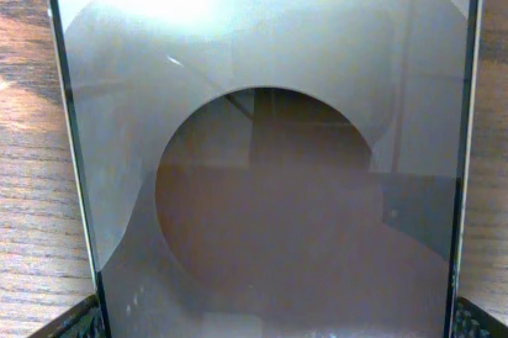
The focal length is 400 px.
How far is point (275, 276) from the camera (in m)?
0.085
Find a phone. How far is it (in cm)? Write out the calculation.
Location: (268, 72)
Edges: (77, 177), (466, 177)
Size in pixels = 466 - 77 = 389 px
True size ≈ 7.9 cm
Distance = focal length · true size / size in pixels = 400 · 7.9 / 389 = 8.1 cm
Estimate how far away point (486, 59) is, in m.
0.082
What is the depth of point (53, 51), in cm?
8.2
